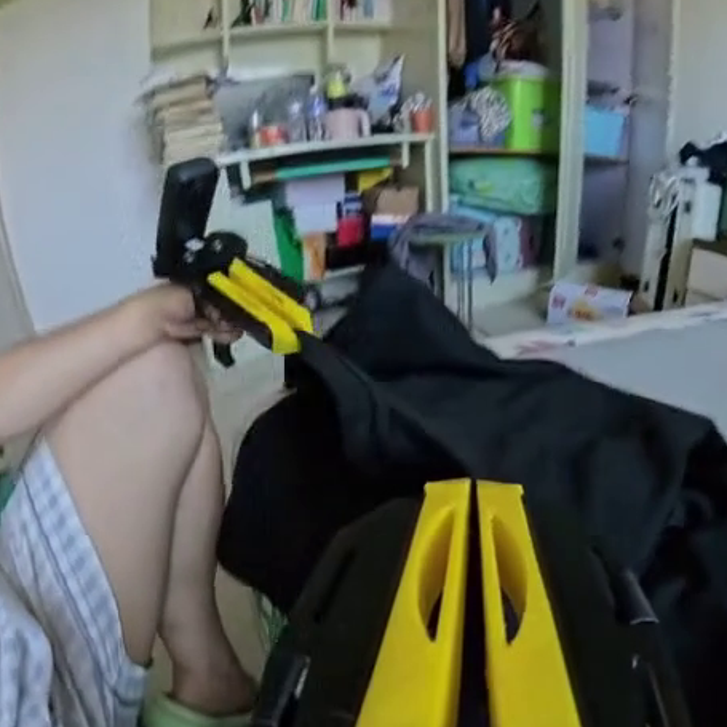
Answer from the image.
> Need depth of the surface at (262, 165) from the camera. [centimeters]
approx. 257.8cm
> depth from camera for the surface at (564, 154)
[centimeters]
approx. 273.6cm
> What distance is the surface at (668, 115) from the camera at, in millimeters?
approx. 2579mm
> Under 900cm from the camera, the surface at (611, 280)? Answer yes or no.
yes
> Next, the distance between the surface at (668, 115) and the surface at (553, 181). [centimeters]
approx. 98.1cm
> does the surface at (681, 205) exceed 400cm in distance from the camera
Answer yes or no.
no
